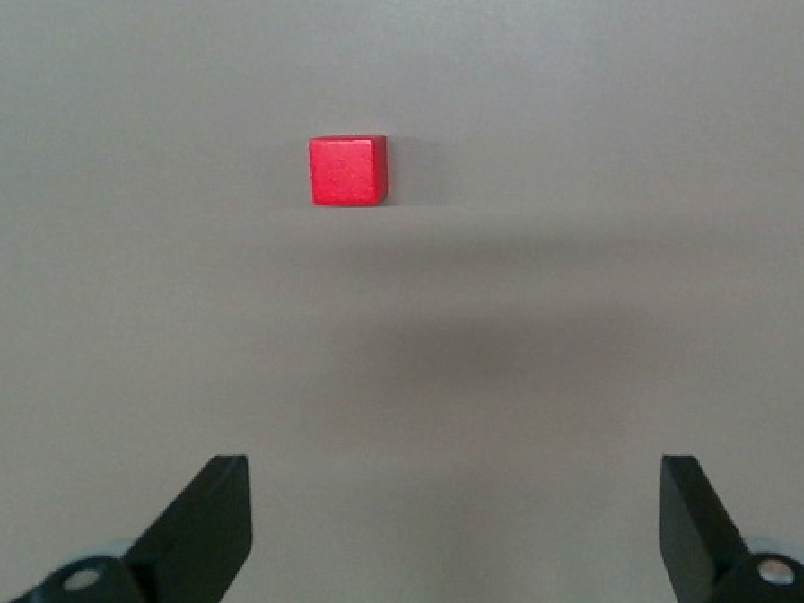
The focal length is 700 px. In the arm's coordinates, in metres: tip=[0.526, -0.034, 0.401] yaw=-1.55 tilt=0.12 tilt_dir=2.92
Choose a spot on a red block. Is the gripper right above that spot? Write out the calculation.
Red block: pixel (345, 164)
Going straight down, the gripper lands at: (502, 182)
Gap right in the image ≈ -0.114 m
Gap up in the image ≈ 0.023 m
Image right, in the arm's axes = (cos(yaw), sin(yaw)) = (cos(-1.55), sin(-1.55)) = (0.021, -1.000)
Image up, in the arm's axes = (-sin(yaw), cos(yaw)) = (1.000, 0.021)
Move = gap right * image right + gap up * image up = -0.114 * (0.021, -1.000) + 0.023 * (1.000, 0.021) = (0.021, 0.114) m
Goal = tip + move = (0.526, -0.034) + (0.021, 0.114) = (0.547, 0.080) m
Length of the move = sqrt(0.021^2 + 0.114^2) = 0.116 m
Lined up (within 0.02 m)? 0.116 >= 0.02, so no
